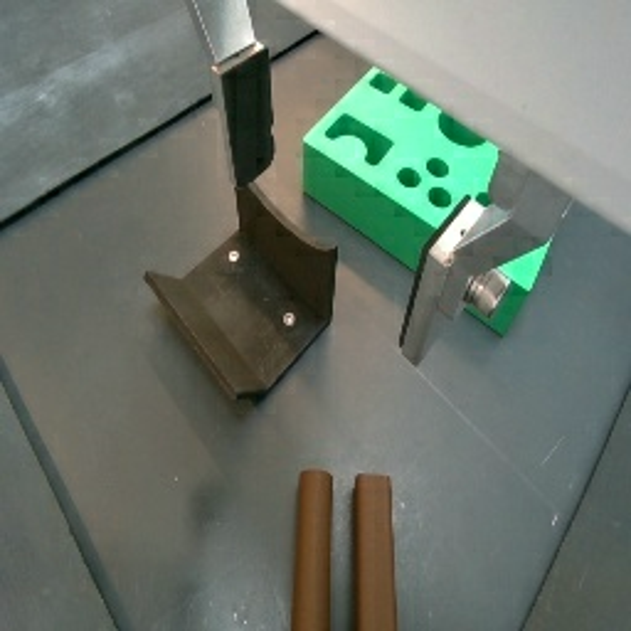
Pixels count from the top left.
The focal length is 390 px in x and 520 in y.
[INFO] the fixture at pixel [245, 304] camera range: 0.34 metres
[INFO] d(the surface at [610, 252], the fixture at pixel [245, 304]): 0.37 metres
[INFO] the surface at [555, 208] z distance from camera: 0.08 metres
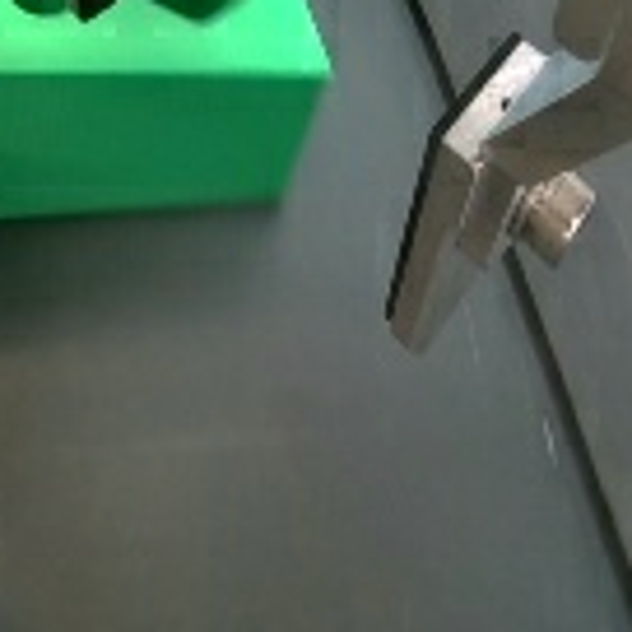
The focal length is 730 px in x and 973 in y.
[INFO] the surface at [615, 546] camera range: 0.26 metres
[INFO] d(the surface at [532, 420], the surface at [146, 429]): 0.14 metres
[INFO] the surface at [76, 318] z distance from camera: 0.22 metres
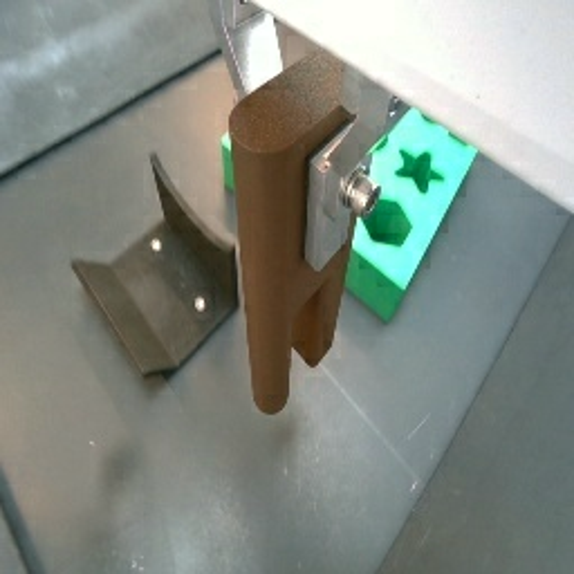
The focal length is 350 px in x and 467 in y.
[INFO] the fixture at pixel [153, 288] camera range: 0.35 metres
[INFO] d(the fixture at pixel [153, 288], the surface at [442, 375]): 0.29 metres
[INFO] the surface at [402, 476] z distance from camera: 0.30 metres
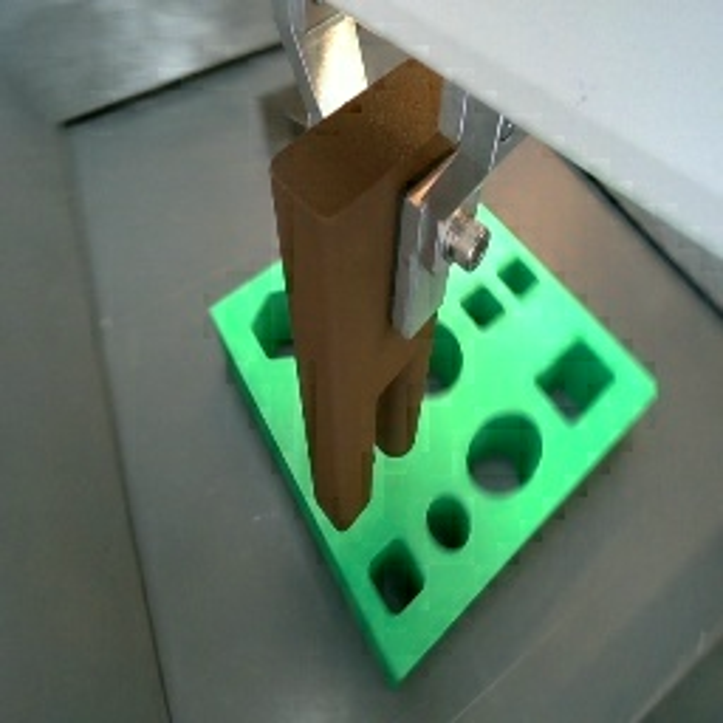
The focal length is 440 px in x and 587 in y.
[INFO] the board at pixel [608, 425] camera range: 0.29 metres
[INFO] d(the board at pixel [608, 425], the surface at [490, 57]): 0.27 metres
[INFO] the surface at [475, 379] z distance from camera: 0.30 metres
